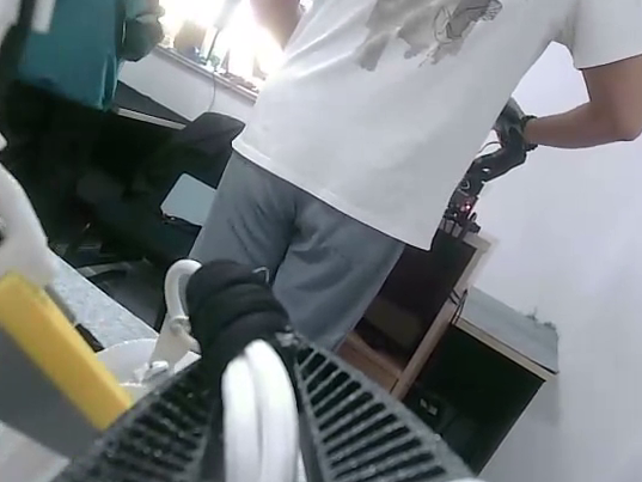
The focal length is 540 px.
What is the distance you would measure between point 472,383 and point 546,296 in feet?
1.593

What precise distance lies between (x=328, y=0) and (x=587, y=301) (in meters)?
1.264

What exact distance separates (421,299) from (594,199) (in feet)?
2.411

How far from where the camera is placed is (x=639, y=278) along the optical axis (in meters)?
1.571

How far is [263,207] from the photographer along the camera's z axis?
83.2 cm

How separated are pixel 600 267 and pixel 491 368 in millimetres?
538

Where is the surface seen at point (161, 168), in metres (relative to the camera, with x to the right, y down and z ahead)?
(-0.516, -0.237, 1.748)

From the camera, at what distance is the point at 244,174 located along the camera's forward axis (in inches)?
33.25

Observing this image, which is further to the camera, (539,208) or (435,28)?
(539,208)

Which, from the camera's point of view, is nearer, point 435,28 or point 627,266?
point 435,28

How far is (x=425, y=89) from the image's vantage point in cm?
76.2

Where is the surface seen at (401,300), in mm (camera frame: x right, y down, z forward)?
(194, 145, 1317)

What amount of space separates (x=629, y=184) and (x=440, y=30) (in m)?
1.164

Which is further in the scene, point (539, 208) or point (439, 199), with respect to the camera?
point (539, 208)

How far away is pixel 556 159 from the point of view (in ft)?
5.662

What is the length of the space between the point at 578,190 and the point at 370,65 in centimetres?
117.2

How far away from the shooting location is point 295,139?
805mm

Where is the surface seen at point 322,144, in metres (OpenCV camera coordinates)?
(0.002, -0.141, 0.794)

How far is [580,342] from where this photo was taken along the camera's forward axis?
1.615m

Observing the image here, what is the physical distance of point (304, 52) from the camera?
795mm

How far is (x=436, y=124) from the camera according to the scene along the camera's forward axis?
30.48 inches
